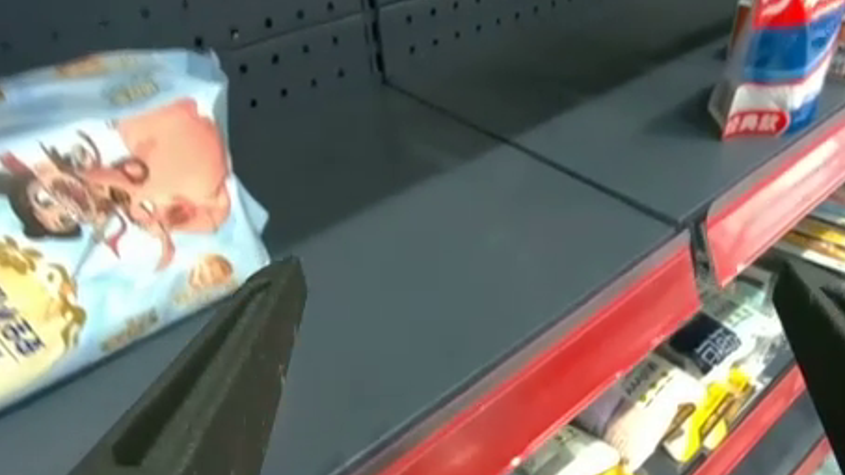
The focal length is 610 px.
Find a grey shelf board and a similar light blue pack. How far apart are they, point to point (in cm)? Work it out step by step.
Grey shelf board: pixel (460, 243), depth ~ 33.2 cm
Similar light blue pack: pixel (64, 224), depth ~ 23.4 cm
Gap in the image plane ~ 14.8 cm
Depth gap = 33.2 - 23.4 = 9.8 cm
Distance = sqrt(gap in the image plane**2 + depth gap**2) = sqrt(14.8**2 + 9.8**2) = 17.8 cm
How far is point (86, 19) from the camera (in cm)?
35.8
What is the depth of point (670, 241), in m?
0.32
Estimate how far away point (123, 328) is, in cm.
27.2
